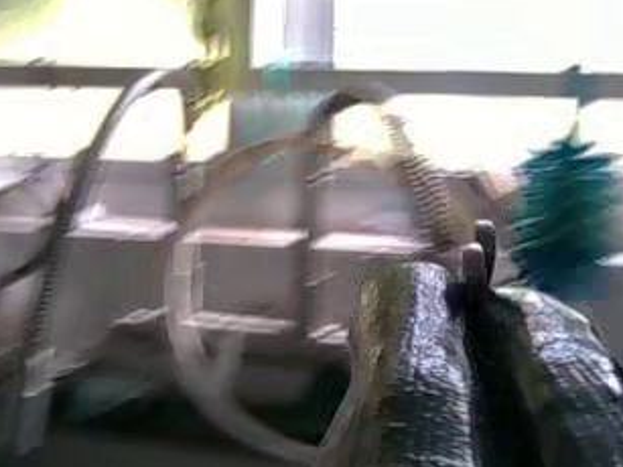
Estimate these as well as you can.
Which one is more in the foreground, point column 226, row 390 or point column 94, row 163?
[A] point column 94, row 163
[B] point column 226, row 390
A
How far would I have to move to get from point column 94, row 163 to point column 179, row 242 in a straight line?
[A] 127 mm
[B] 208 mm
A
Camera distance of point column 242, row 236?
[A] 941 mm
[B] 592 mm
B
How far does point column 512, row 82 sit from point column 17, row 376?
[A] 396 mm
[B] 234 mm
A
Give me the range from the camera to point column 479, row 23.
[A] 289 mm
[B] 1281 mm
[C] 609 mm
C
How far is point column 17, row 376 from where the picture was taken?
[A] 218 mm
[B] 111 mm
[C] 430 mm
C
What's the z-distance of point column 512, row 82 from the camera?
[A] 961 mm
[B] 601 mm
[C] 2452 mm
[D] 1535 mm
B
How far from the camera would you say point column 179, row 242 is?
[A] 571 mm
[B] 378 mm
A
